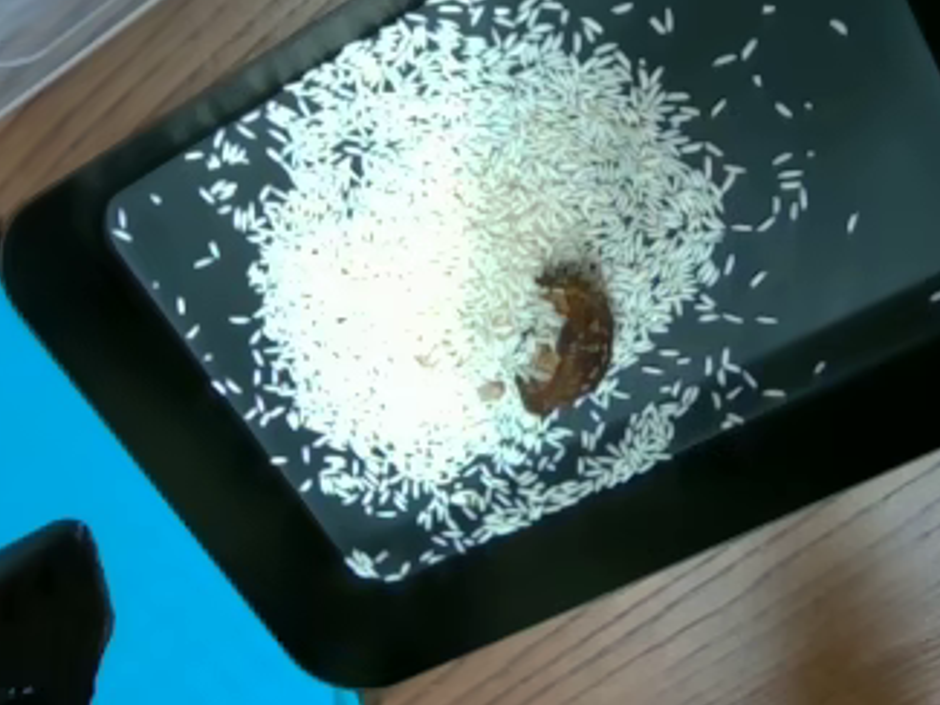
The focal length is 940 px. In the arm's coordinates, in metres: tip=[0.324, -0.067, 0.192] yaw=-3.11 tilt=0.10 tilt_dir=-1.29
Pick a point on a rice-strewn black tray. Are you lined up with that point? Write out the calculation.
Rice-strewn black tray: pixel (938, 296)
Spot straight below the gripper: (568, 140)
Error right in the picture ≈ 0.116 m
Error up in the picture ≈ -0.049 m
Picture right, in the arm's axes = (cos(yaw), sin(yaw)) = (cos(-3.11), sin(-3.11)) = (-1.000, -0.032)
Picture up, in the arm's axes = (-sin(yaw), cos(yaw)) = (0.032, -1.000)
Move = error right * picture right + error up * picture up = 0.116 * (-1.000, -0.032) + (-0.049) * (0.032, -1.000) = (-0.118, 0.045) m
New position = tip + move = (0.324, -0.067) + (-0.118, 0.045) = (0.206, -0.022) m
Length of the move = sqrt((-0.118)^2 + 0.045^2) = 0.126 m
Lined up (within 0.02 m)? 0.126 >= 0.02, so no
